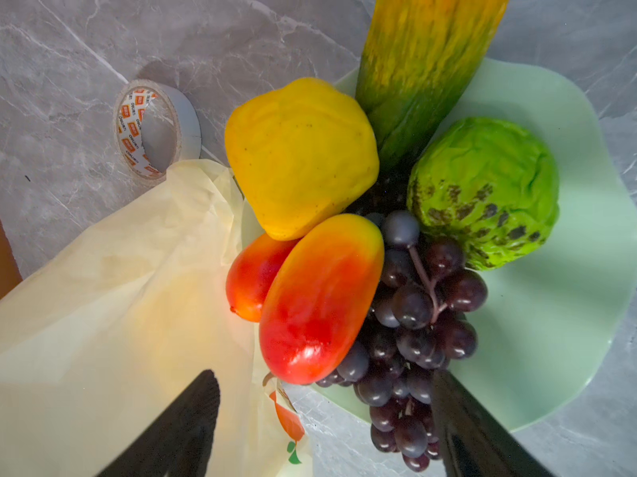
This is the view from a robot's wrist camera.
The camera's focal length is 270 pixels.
### How much distance separates the camera from the point at column 608, row 196?
~117 millimeters

### distance from the point at column 98, row 87 to the point at column 377, row 355?
~394 millimeters

### Figure out whether the point at column 98, row 87 or the point at column 377, row 355 is nearer the camera.
The point at column 377, row 355

### Find the distance between the point at column 501, row 124 and the camera.
~120 millimeters

### Less than 200 millimeters from the camera: is that where the point at column 557, row 213 is?
Yes

